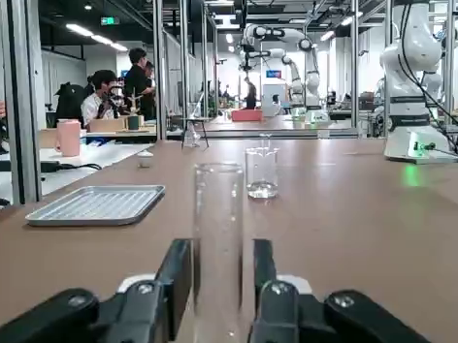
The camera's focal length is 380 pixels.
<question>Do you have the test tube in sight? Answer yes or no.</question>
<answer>Yes.</answer>
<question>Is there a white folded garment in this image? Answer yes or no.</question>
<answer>No.</answer>
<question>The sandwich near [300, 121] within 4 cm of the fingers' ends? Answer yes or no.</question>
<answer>I can't answer that: there isn't a sandwich in the photo.</answer>
